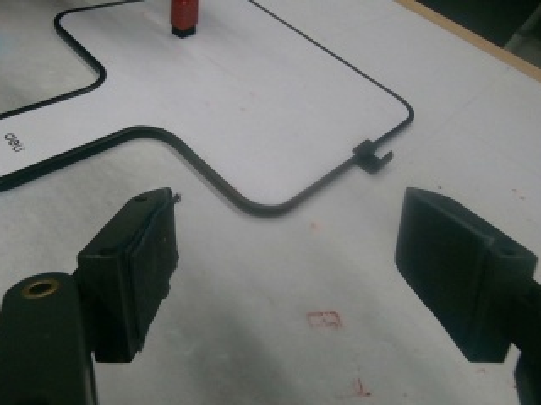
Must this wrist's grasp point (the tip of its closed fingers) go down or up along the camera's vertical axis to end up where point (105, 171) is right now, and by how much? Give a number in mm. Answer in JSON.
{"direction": "up", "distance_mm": 23}

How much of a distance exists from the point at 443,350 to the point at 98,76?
224mm

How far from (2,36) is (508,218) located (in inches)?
12.43

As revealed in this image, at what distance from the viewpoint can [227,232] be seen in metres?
0.163

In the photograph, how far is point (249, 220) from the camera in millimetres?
170

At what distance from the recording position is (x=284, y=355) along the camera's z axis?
135 millimetres

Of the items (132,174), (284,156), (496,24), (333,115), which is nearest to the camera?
(132,174)

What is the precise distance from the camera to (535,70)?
0.422 meters

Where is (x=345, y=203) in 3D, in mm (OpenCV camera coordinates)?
(39, 0, 191)

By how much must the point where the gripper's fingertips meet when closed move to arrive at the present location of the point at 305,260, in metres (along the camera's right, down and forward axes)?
(0.010, 0.017, 0.050)

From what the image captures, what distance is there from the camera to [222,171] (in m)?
0.180

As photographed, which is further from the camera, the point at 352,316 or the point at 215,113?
the point at 215,113

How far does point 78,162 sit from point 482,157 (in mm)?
244

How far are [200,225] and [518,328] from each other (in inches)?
4.75

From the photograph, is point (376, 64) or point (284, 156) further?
point (376, 64)

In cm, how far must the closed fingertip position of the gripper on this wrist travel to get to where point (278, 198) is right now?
6.5

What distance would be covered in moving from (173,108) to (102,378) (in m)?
0.138

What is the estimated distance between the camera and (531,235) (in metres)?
0.210

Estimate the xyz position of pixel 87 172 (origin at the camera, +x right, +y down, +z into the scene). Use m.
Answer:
(-0.084, -0.013, 0.164)

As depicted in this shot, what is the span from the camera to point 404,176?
21.7cm

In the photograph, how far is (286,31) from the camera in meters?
0.291

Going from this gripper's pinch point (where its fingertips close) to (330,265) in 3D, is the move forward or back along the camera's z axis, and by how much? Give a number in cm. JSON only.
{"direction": "forward", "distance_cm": 5.2}

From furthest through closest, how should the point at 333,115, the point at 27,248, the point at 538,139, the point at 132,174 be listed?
the point at 538,139
the point at 333,115
the point at 132,174
the point at 27,248

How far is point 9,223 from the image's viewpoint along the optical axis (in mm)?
141

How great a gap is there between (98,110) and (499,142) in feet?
0.865

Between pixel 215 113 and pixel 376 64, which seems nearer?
pixel 215 113

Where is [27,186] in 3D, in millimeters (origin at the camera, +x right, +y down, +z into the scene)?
(-104, -7, 153)
